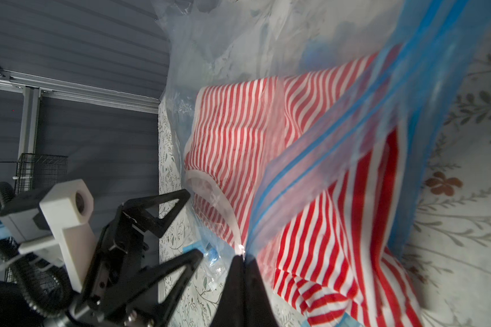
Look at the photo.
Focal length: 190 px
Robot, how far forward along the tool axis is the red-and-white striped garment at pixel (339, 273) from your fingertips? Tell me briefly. 0.028 m ahead.
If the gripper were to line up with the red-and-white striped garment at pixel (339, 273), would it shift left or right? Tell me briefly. Right, I think.
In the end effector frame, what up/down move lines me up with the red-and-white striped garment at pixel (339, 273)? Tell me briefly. Estimate: 0.046 m down.
